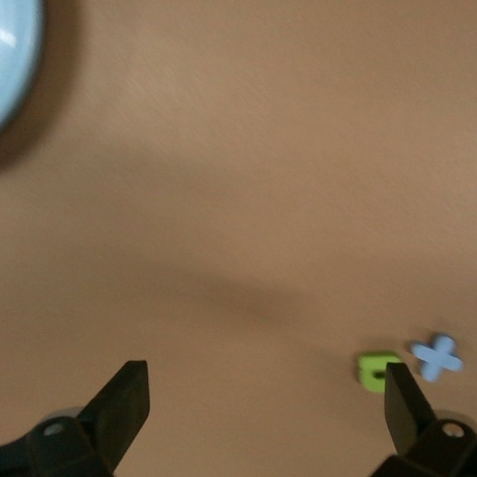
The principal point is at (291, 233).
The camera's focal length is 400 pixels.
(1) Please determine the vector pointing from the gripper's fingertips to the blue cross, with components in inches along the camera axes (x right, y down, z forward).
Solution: (3.9, 0.5, 3.1)
